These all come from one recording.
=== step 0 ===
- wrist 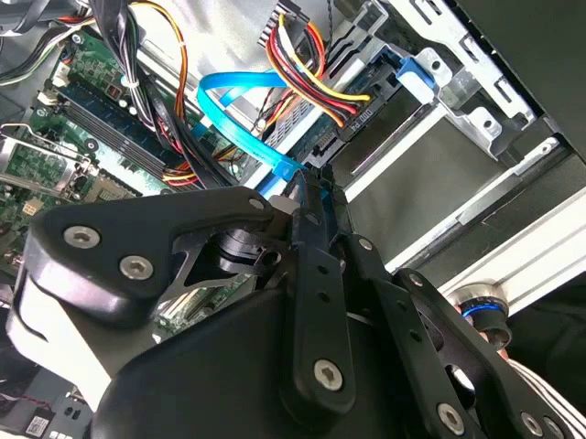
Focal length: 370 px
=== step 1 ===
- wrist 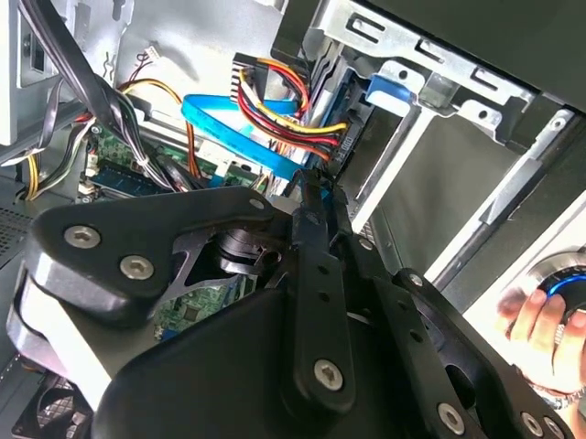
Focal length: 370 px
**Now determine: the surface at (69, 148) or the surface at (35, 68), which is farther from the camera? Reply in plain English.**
Of the surface at (69, 148) and the surface at (35, 68), the more distant from the viewpoint is the surface at (69, 148).

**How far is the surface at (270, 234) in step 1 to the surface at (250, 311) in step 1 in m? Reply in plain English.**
The distance from the surface at (270, 234) in step 1 to the surface at (250, 311) in step 1 is 0.04 m.

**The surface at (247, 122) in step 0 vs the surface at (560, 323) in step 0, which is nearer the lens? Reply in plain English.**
The nearer to the camera, of the surface at (247, 122) in step 0 and the surface at (560, 323) in step 0, is the surface at (247, 122) in step 0.

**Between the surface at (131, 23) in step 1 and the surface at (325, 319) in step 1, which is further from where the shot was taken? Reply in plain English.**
Between the surface at (325, 319) in step 1 and the surface at (131, 23) in step 1, the more distant from the lens is the surface at (131, 23) in step 1.

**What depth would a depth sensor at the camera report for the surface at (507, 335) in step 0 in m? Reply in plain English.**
The surface at (507, 335) in step 0 lies at roughly 0.38 m from the camera.

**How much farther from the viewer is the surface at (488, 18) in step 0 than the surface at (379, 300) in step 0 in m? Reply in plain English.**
The depth offset of the surface at (488, 18) in step 0 relative to the surface at (379, 300) in step 0 is 0.03 m.

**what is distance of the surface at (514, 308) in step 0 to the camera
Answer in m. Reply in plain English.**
The surface at (514, 308) in step 0 has a depth from the camera of 0.44 m.

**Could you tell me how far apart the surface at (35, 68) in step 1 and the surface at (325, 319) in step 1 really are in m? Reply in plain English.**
A straight line from the surface at (35, 68) in step 1 to the surface at (325, 319) in step 1 would be 0.23 m long.

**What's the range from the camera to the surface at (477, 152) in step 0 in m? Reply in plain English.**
The z-distance from the camera to the surface at (477, 152) in step 0 is 0.20 m.

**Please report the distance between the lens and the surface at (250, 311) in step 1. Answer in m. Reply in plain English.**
Along the camera's viewing axis, the surface at (250, 311) in step 1 is 0.08 m out.

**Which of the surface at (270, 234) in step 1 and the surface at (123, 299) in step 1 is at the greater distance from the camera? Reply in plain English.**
From the camera's viewpoint, the farther of the surface at (270, 234) in step 1 and the surface at (123, 299) in step 1 is the surface at (270, 234) in step 1.

